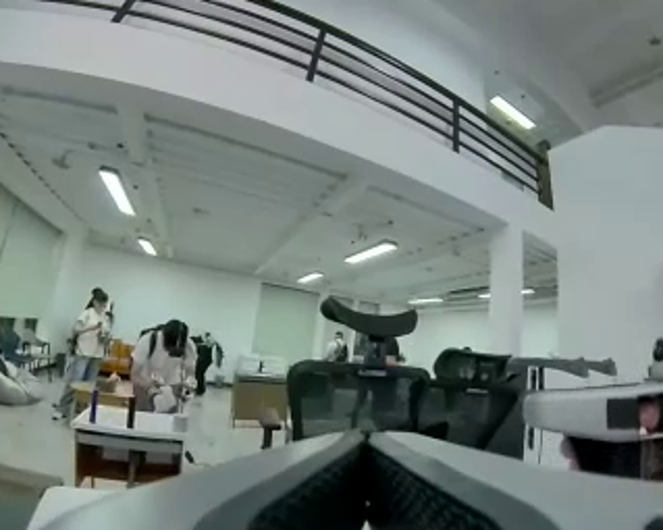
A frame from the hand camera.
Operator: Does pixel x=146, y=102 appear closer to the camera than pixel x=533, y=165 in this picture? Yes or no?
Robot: Yes.
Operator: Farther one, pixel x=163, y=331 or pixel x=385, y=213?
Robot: Pixel x=385, y=213.
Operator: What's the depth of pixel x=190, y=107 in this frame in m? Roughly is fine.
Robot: ~1.9 m.
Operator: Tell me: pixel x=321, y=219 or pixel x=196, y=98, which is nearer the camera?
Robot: Pixel x=196, y=98.
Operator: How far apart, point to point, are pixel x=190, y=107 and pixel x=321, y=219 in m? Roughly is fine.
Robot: ~2.2 m.
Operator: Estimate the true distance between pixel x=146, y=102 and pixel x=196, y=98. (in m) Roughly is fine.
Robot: ~0.4 m.
